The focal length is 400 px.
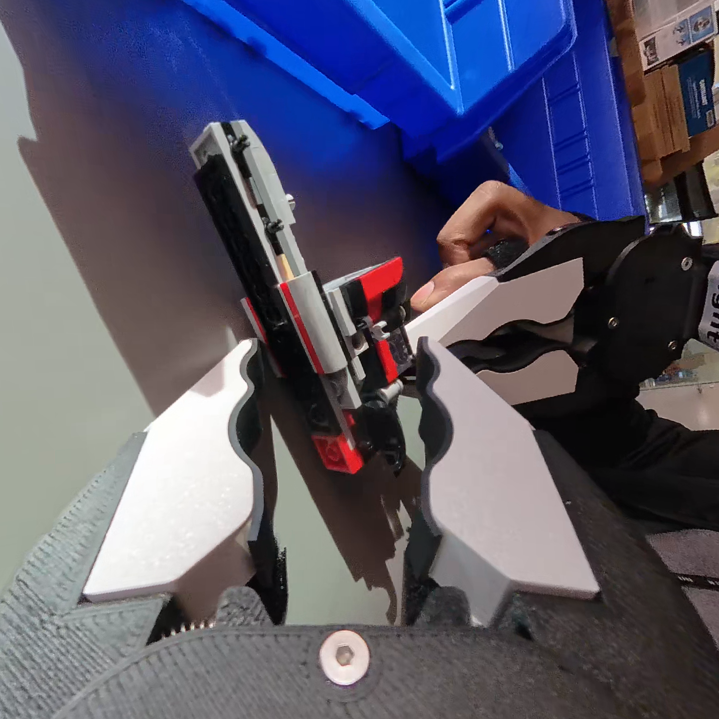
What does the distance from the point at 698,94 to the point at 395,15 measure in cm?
144.7

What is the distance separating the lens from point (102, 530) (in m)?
0.066

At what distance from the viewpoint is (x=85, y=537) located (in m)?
0.065

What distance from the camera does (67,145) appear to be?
11.6cm

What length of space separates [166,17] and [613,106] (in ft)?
1.236

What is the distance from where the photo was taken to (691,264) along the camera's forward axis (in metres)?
0.198

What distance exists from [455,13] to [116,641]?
283 mm

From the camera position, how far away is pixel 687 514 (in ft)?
0.992

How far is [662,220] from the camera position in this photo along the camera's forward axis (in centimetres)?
197.9

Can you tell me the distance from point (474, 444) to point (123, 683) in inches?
2.81

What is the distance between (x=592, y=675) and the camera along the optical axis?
0.166ft

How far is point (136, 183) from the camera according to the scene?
13.0 cm

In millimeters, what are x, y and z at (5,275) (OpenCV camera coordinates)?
(-88, -20, 98)

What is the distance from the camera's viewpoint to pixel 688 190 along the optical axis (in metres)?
1.913

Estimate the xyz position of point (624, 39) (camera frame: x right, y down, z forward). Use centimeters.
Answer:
(70.7, -85.0, 119.8)

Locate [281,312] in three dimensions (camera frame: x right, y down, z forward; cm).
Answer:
(-2.7, -1.4, 13.4)
